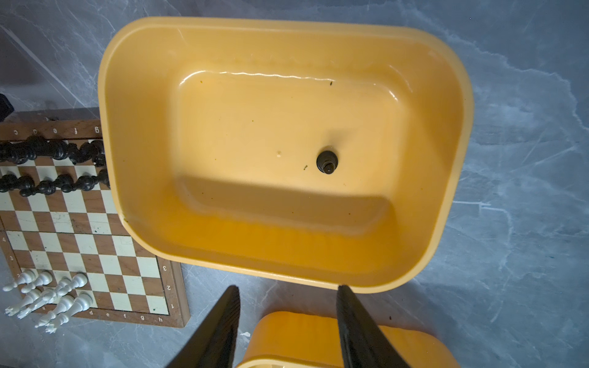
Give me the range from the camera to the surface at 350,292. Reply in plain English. 8.6 centimetres from the camera.
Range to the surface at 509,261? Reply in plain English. That's 20.0 centimetres.
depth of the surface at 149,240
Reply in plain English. The camera is 17.4 centimetres from the surface at 149,240.
